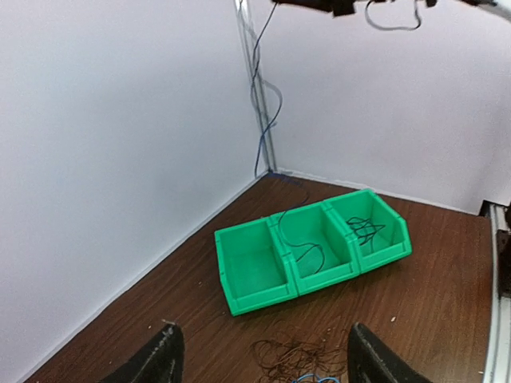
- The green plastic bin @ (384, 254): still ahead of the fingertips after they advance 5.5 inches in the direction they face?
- Yes.
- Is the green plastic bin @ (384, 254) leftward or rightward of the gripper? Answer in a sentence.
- Relative to the gripper, the green plastic bin @ (384, 254) is on the right.
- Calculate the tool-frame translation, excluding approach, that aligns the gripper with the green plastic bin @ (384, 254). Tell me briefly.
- Move 8.8 inches right and 7.8 inches down.
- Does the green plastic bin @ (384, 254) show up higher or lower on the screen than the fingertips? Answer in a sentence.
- In the image, the green plastic bin @ (384, 254) appears higher than the fingertips.
